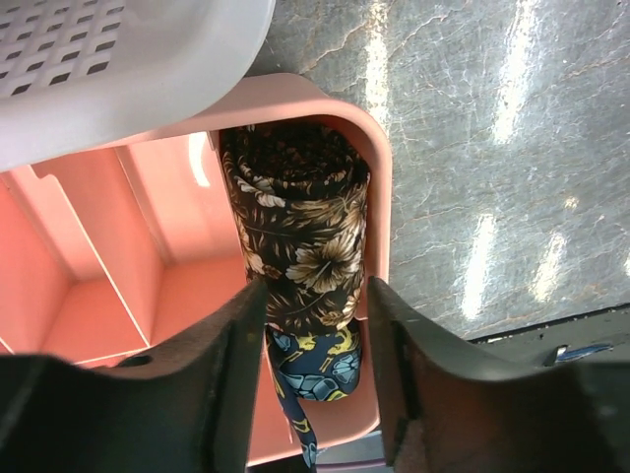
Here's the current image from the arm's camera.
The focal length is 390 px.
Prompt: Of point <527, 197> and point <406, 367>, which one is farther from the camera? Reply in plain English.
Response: Looking at point <406, 367> and point <527, 197>, the one further back is point <527, 197>.

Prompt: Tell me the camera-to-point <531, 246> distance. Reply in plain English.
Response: Point <531, 246> has a depth from the camera of 31.7 cm.

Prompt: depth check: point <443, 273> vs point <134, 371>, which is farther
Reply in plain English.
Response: Of the pair point <443, 273> and point <134, 371>, the one farther out is point <443, 273>.

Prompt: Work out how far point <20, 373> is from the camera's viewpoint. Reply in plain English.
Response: The camera sees point <20, 373> at a depth of 3.3 cm.

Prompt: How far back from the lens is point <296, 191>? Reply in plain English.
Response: Along the camera's viewing axis, point <296, 191> is 13.1 cm out.

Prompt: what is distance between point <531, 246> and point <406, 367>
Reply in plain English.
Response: Measured point to point, point <531, 246> and point <406, 367> are 28.2 cm apart.

